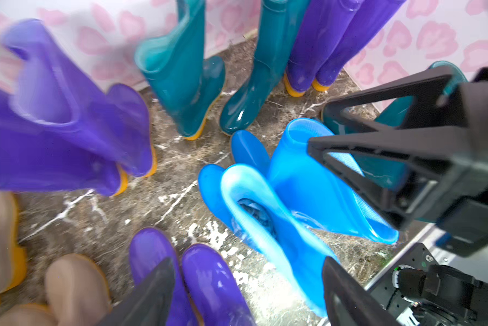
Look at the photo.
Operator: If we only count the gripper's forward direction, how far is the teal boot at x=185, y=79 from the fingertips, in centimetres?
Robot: That'd be 25.2 cm.
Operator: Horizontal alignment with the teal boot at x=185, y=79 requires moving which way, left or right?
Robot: Left, judging by the image.
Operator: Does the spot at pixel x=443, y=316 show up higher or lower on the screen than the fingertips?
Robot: In the image, the spot at pixel x=443, y=316 appears lower than the fingertips.
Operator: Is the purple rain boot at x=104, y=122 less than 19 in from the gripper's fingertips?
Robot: Yes.
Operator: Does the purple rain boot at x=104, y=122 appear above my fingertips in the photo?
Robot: Yes.
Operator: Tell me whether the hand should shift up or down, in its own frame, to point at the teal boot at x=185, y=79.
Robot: Shift up.
